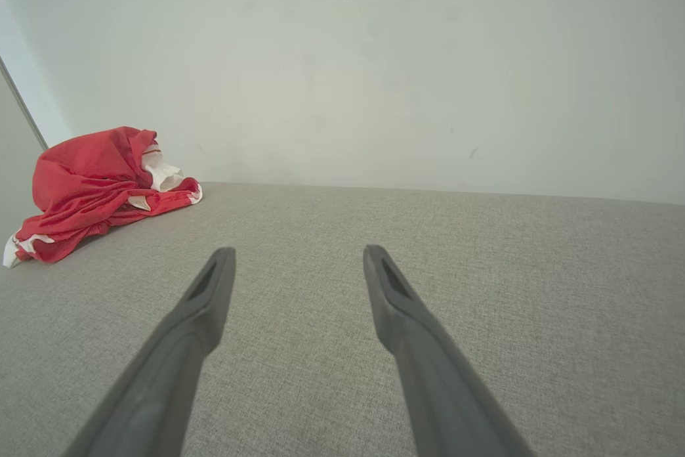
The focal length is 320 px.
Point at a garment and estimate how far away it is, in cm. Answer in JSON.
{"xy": [107, 184], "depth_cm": 44.3}
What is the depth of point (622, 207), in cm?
29.7
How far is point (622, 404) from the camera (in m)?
0.151
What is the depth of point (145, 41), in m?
0.679
